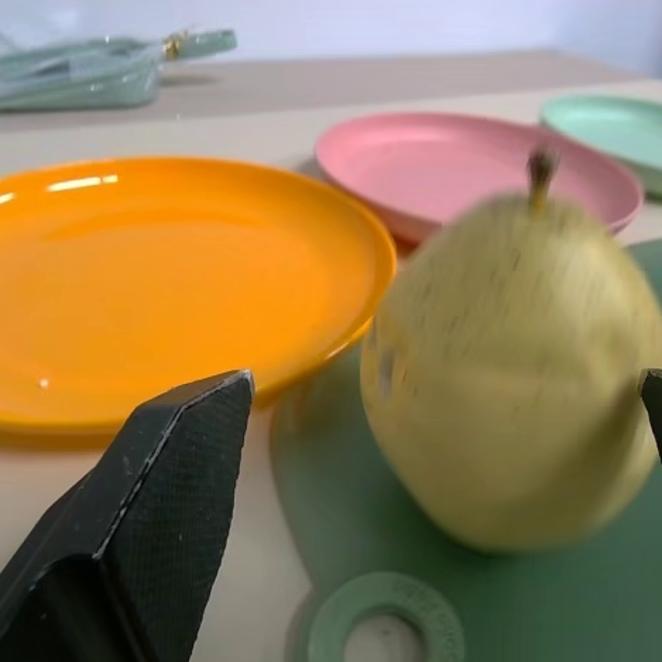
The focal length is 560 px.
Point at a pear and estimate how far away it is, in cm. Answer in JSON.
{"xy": [518, 381], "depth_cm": 10.0}
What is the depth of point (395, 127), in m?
0.39
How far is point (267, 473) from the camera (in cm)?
15.6
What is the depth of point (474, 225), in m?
0.11
